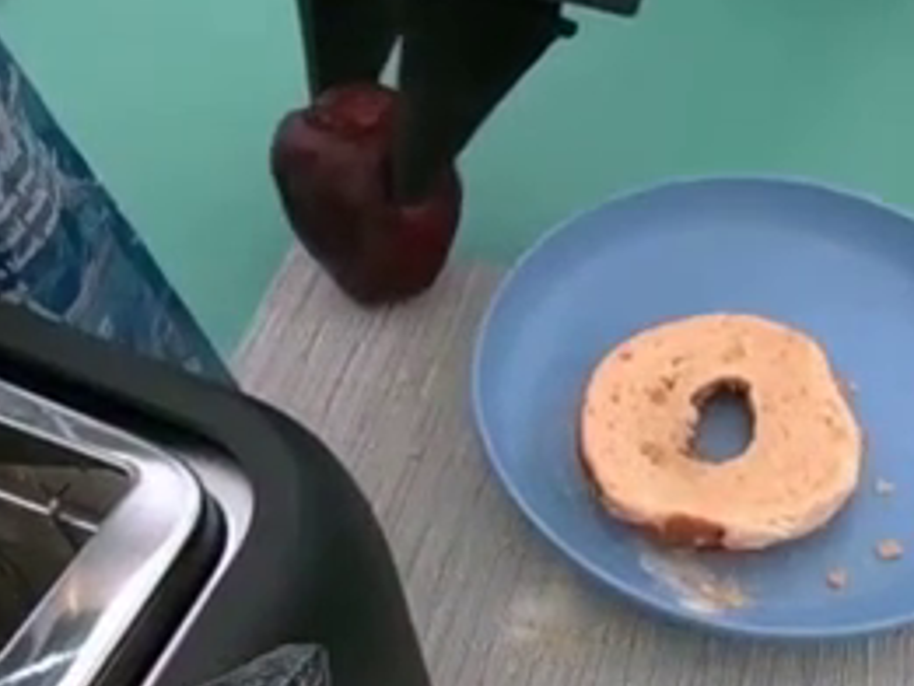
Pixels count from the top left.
The estimated width of the browned bagel is 0.092 m.
In this image, the depth of the browned bagel is roughly 0.352 m.
The direct distance between the light-blue plate seen at (x=786, y=250) and the fruit seen at (x=372, y=236) works out to 0.154 m.
